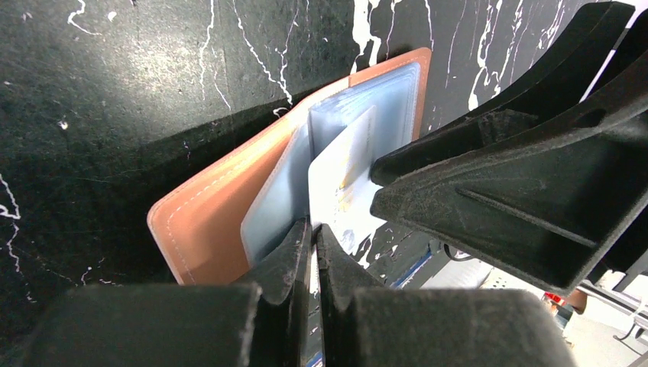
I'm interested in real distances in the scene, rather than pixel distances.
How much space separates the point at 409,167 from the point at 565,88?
7.4cm

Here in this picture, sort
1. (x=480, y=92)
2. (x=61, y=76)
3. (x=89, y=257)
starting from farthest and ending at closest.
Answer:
(x=480, y=92), (x=89, y=257), (x=61, y=76)

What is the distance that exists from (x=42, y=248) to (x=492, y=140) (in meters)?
0.173

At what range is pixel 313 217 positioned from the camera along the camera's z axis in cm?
14.1

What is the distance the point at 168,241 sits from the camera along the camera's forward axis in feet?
0.330

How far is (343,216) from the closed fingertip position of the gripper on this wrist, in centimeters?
2.4

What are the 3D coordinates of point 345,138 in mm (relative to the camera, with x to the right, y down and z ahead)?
(12, -21, 145)

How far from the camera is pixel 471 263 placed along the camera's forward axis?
0.569 m

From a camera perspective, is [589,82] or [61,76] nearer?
[61,76]

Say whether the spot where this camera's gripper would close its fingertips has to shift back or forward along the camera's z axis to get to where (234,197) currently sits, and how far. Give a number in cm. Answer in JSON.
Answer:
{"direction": "back", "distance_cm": 3.4}

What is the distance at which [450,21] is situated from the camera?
18.6 centimetres

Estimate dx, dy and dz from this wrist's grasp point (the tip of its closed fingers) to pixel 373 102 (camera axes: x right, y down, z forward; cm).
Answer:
(2.8, -5.7, 0.6)

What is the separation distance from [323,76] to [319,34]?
0.056 feet

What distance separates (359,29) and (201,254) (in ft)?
0.359

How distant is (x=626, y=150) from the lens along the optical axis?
10.8cm

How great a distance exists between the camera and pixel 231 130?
11.7 centimetres

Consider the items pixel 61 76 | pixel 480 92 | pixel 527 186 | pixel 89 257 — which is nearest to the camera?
pixel 61 76

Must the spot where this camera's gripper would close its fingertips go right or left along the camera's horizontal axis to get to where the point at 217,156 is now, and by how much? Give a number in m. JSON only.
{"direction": "left", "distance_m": 0.033}

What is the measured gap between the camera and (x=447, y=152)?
160mm

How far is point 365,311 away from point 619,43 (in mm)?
169

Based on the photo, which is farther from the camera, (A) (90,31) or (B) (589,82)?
(B) (589,82)

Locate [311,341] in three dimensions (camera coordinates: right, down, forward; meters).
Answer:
(-0.005, 0.117, 0.250)

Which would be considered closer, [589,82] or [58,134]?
[58,134]

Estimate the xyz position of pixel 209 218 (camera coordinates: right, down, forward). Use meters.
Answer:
(-0.036, 0.011, 0.111)

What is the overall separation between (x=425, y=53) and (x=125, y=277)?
0.574ft

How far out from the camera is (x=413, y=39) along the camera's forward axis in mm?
169

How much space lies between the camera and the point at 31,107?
0.248ft
